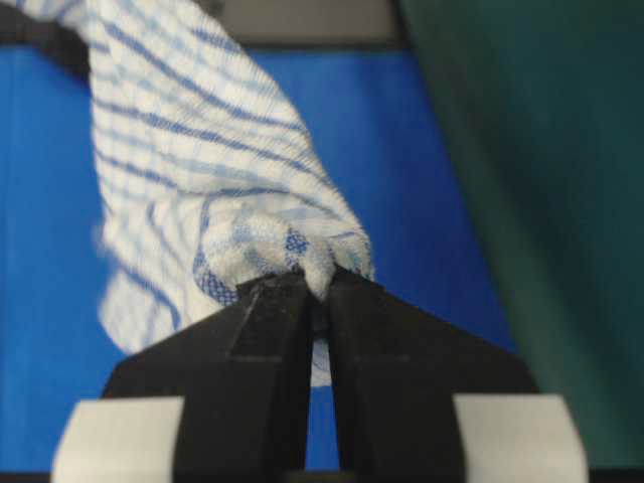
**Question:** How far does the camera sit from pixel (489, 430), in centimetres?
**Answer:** Somewhere near 7.8 centimetres.

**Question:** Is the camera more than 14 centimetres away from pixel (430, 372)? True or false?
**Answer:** False

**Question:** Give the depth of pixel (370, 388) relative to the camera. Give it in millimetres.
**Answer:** The depth is 84 millimetres.

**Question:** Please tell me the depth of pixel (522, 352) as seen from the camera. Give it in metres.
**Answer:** Maybe 0.578 metres.

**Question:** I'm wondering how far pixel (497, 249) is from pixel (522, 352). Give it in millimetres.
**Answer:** Roughly 101 millimetres in a straight line.

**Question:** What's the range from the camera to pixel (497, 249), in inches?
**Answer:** Close to 24.4 inches.

